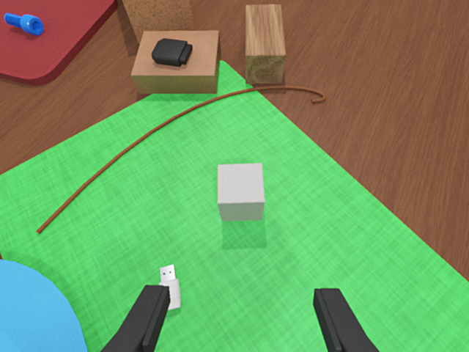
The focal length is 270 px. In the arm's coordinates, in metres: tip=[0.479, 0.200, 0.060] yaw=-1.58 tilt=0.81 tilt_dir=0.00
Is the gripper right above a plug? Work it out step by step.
Plug: pixel (174, 284)
Spot straight below the gripper: (242, 305)
Error right in the picture: about -0.057 m
Error up in the picture: about 0.014 m
Picture right, in the arm's axes = (cos(yaw), sin(yaw)) = (cos(-1.58), sin(-1.58)) = (-0.009, -1.000)
Picture up, in the arm's axes = (-sin(yaw), cos(yaw)) = (1.000, -0.009)
Move = error right * picture right + error up * picture up = -0.057 * (-0.009, -1.000) + 0.014 * (1.000, -0.009) = (0.015, 0.057) m
New position = tip + move = (0.479, 0.200) + (0.015, 0.057) = (0.494, 0.257) m
Length of the move = sqrt(0.015^2 + 0.057^2) = 0.059 m
Lined up (within 0.02 m)? 0.059 >= 0.02, so no
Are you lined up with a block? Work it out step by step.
Block: pixel (240, 192)
Spot straight below the gripper: (242, 305)
Error right in the picture: about -0.002 m
Error up in the picture: about 0.082 m
Picture right, in the arm's axes = (cos(yaw), sin(yaw)) = (cos(-1.58), sin(-1.58)) = (-0.009, -1.000)
Picture up, in the arm's axes = (-sin(yaw), cos(yaw)) = (1.000, -0.009)
Move = error right * picture right + error up * picture up = -0.002 * (-0.009, -1.000) + 0.082 * (1.000, -0.009) = (0.082, 0.001) m
New position = tip + move = (0.479, 0.200) + (0.082, 0.001) = (0.561, 0.201) m
Length of the move = sqrt(0.082^2 + 0.001^2) = 0.082 m
Lined up (within 0.02 m)? 0.082 >= 0.02, so no
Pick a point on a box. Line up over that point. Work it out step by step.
Box: pixel (184, 75)
Spot straight below the gripper: (242, 305)
Error right in the picture: about -0.068 m
Error up in the picture: about 0.236 m
Picture right, in the arm's axes = (cos(yaw), sin(yaw)) = (cos(-1.58), sin(-1.58)) = (-0.009, -1.000)
Picture up, in the arm's axes = (-sin(yaw), cos(yaw)) = (1.000, -0.009)
Move = error right * picture right + error up * picture up = -0.068 * (-0.009, -1.000) + 0.236 * (1.000, -0.009) = (0.237, 0.066) m
New position = tip + move = (0.479, 0.200) + (0.237, 0.066) = (0.716, 0.266) m
Length of the move = sqrt(0.237^2 + 0.066^2) = 0.246 m
Lined up already (within 0.02 m)? 0.246 >= 0.02, so no
